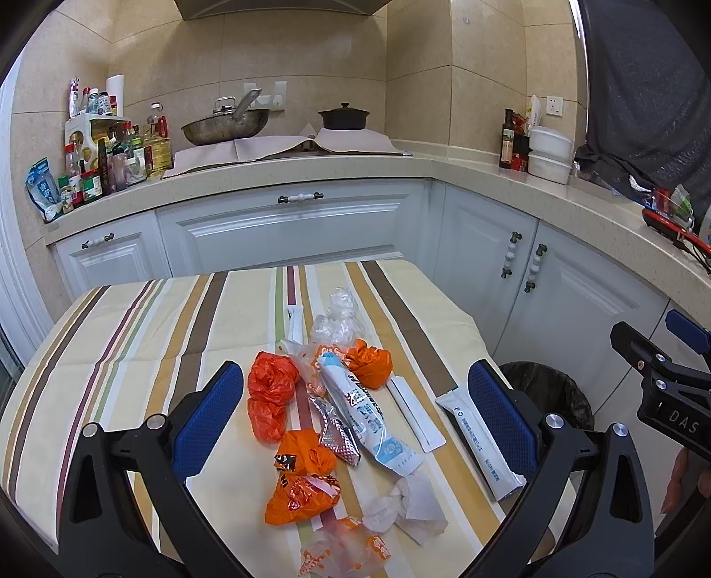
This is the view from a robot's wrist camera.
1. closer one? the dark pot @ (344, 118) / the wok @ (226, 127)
That's the wok.
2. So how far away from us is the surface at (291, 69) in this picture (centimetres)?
Somewhere near 88.4 cm.
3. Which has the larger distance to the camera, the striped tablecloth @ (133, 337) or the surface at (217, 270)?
That's the surface at (217, 270).
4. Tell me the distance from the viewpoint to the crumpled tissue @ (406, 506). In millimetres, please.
Close to 138 mm.
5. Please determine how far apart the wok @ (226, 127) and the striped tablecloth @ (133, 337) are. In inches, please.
The distance is about 25.6 in.
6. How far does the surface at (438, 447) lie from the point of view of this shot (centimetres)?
Looks like 21.0 cm.
